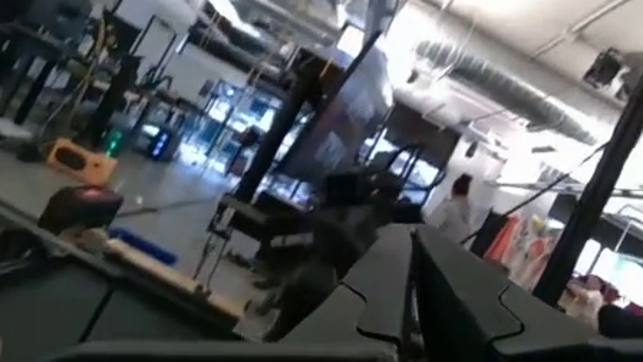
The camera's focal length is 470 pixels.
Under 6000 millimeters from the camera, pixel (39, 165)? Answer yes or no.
yes

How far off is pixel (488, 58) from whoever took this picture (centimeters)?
429.0 centimeters

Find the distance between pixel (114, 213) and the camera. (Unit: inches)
113.0 inches

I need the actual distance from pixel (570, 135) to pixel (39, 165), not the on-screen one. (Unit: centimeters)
475.6 centimeters

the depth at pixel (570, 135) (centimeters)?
442.1 centimeters

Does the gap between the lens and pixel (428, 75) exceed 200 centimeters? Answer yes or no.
yes

